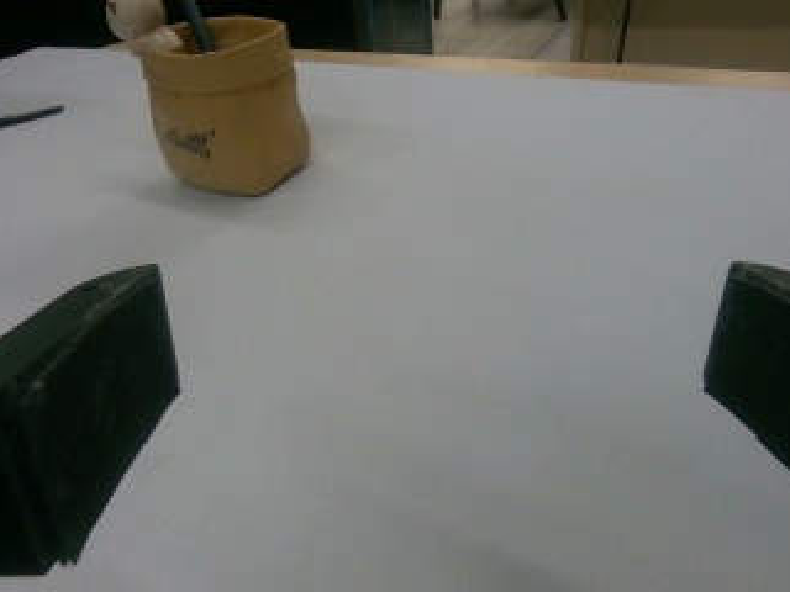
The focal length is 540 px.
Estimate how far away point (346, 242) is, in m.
0.253
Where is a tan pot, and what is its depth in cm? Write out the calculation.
Location: (230, 124)
Opposite edges: (153, 123), (298, 94)
Apparent size = sqrt((298 - 153)^2 + (123 - 94)^2) = 148 px
Actual size: about 8.0 cm
Depth = focal length * actual size / apparent size = 540 * 8.0 / 148 = 29.2 cm
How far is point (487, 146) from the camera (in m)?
0.318
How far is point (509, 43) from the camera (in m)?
2.818
